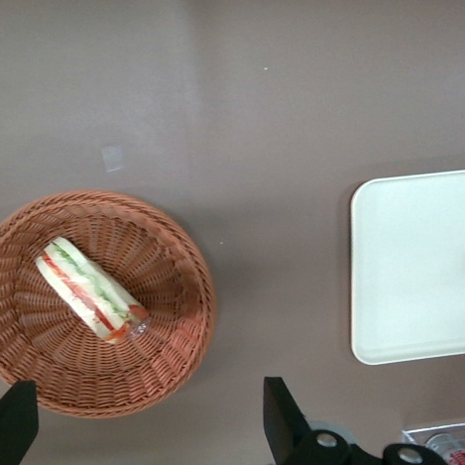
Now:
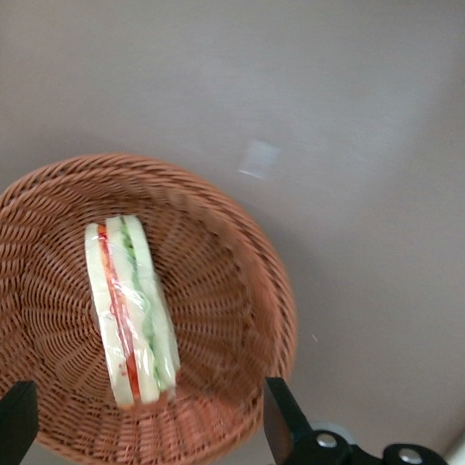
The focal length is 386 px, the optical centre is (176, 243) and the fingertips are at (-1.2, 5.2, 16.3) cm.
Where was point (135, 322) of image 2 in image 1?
[89, 292]
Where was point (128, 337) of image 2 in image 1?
[89, 302]
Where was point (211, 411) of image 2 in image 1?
[186, 327]
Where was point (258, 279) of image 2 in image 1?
[152, 227]
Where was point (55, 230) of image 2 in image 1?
[20, 278]
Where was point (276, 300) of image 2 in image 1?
[169, 232]
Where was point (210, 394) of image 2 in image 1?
[181, 318]
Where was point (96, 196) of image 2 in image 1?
[32, 240]
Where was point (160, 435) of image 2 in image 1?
[167, 364]
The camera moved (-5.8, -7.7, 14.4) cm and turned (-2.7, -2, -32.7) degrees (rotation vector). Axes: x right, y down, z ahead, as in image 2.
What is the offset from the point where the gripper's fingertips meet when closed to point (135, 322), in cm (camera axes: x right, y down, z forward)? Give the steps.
Same point in image 1: (89, 292)
Lens distortion: small
With the camera's turn undone = (89, 292) rotated by (2.7, 2, 32.7) degrees = (95, 224)
Shift in y = 224 - 322 = -98 px
Pixels from centre = 224 - 243 = -19 px
Depth = (focal length * move down - pixels from centre * move ahead) / shift = (386 * (-7.7) - (-19) * 14.4) / (-98) = (-2972.2 - (-273.6)) / (-98) = -2698.6 / (-98) = 27.5 cm
Right of the camera = (x - centre x) * depth / focal length = (135 - 176) * 27.5 / 386 = -2.9 cm
Down from the camera = (y - centre y) * depth / focal length = (322 - 243) * 27.5 / 386 = 5.6 cm
From the fingertips = (right, down, depth) - fingertips = (-2.9, 5.6, 27.5) - (-1.2, 5.2, 16.3) = (-1.7, 0.4, 11.2) cm
Would the fingertips close on that exact spot? no
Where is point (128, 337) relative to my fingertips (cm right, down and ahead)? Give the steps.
Same point in image 1: (89, 302)
Lens distortion: small
With the camera's turn undone = (89, 302) rotated by (2.7, 2, 32.7) degrees = (90, 232)
Shift in y = 232 - 337 = -105 px
Pixels from centre = 232 - 243 = -11 px
Depth = (focal length * move down - pixels from centre * move ahead) / shift = (386 * (-7.7) - (-11) * 14.4) / (-105) = (-2972.2 - (-158.4)) / (-105) = -2813.8 / (-105) = 26.8 cm
Right of the camera = (x - centre x) * depth / focal length = (128 - 176) * 26.8 / 386 = -3.3 cm
Down from the camera = (y - centre y) * depth / focal length = (337 - 243) * 26.8 / 386 = 6.5 cm
From the fingertips = (right, down, depth) - fingertips = (-3.3, 6.5, 26.8) - (-1.2, 5.2, 16.3) = (-2.1, 1.3, 10.5) cm
Would the fingertips close on that exact spot? no
